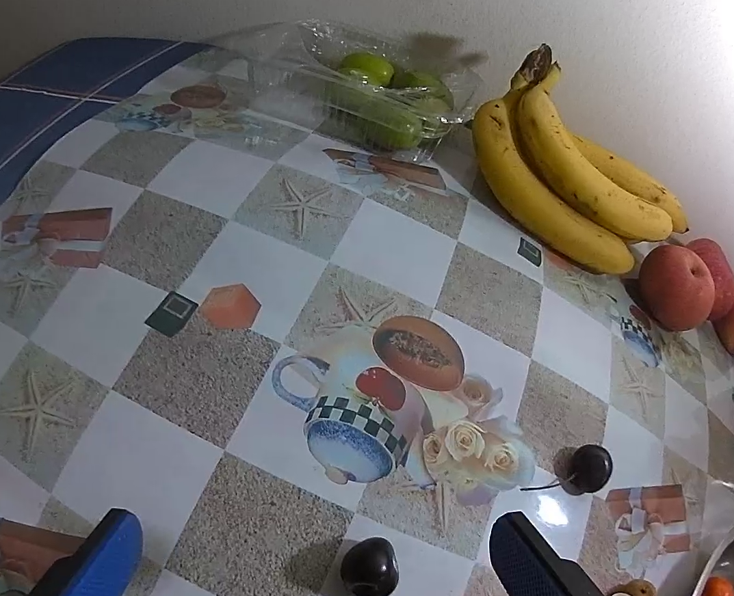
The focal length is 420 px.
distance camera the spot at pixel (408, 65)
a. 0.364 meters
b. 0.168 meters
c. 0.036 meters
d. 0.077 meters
a
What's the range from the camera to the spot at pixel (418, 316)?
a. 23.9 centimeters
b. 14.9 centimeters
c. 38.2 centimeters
a
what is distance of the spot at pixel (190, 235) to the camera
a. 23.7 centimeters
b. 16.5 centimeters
a
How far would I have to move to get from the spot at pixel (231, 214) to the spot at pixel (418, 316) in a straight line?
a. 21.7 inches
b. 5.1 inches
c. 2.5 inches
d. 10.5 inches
b
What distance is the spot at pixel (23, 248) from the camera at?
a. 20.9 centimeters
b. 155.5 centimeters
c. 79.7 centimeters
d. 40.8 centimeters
a
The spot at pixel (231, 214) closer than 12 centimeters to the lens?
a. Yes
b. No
b
